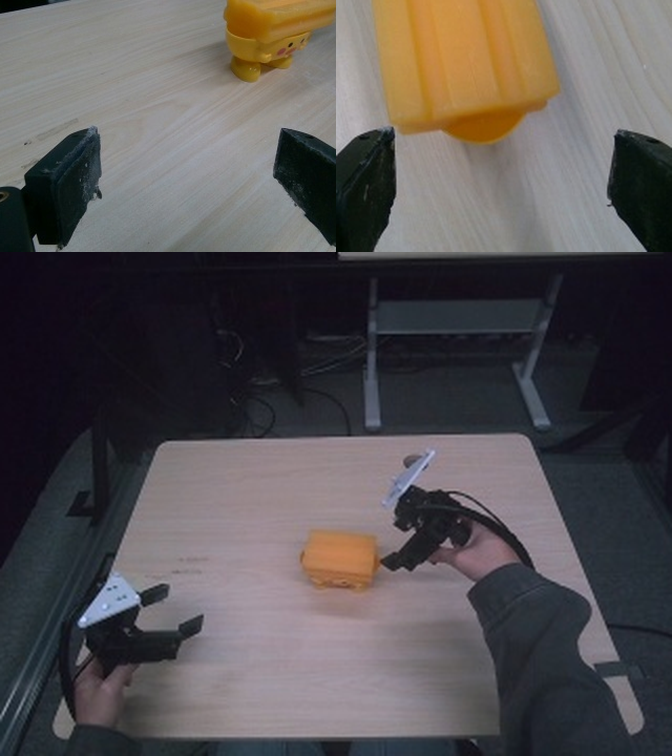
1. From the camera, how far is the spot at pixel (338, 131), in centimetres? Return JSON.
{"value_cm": 20.1}
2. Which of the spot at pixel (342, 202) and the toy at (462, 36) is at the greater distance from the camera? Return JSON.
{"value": "toy at (462, 36)"}
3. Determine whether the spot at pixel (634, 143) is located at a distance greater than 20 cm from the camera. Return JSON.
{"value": false}
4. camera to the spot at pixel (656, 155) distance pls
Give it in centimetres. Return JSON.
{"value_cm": 8.4}
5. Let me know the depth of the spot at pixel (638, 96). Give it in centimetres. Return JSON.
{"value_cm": 23.1}
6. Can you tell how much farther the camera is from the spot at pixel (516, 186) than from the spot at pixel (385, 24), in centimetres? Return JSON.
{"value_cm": 7.5}
